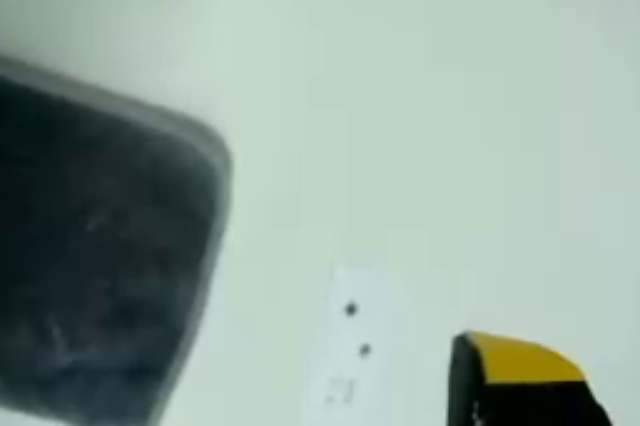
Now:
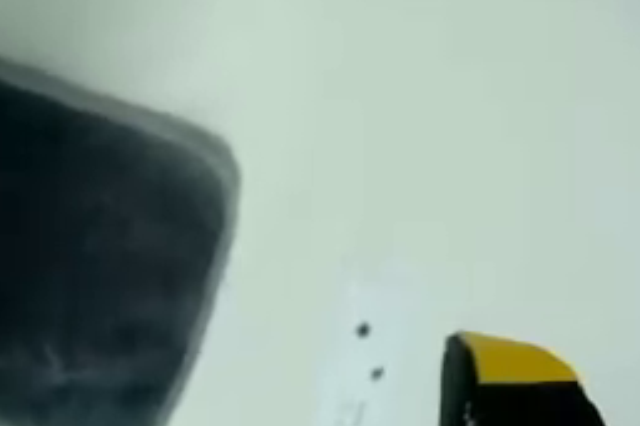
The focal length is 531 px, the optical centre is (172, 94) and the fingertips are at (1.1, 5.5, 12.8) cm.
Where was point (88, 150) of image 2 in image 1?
[82, 141]
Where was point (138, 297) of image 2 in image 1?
[136, 281]
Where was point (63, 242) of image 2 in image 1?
[62, 230]
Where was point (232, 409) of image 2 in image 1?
[228, 388]
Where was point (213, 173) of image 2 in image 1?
[206, 162]
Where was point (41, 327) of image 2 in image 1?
[44, 309]
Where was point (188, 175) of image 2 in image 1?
[181, 165]
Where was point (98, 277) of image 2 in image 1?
[96, 263]
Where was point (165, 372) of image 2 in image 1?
[164, 353]
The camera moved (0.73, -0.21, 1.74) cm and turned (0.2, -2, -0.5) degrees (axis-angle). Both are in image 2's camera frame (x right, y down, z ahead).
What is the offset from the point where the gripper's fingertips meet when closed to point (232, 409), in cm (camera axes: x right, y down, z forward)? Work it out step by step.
Match in image 1: (228, 388)
Lens distortion: too large to triangulate
Estimated depth ≈ 27.2 cm
Right of the camera ≈ 3.5 cm
Down from the camera ≈ 18.6 cm
Offset = (right, down, depth) − fingertips = (3.5, 18.6, 27.2) − (1.1, 5.5, 12.8) = (2.4, 13.1, 14.4) cm
Between the fingers? no
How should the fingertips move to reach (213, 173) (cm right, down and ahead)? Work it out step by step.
Match in image 1: (206, 162)
Lens distortion: too large to triangulate
Estimated depth ≈ 27.5 cm
Right of the camera = (x − centre x) × depth / focal length = (213 − 172) × 27.5 / 531 = 2.1 cm
Down from the camera = (y − centre y) × depth / focal length = (173 − 94) × 27.5 / 531 = 4.1 cm
Offset = (right, down, depth) − fingertips = (2.1, 4.1, 27.5) − (1.1, 5.5, 12.8) = (1.0, -1.4, 14.7) cm
Between the fingers? no
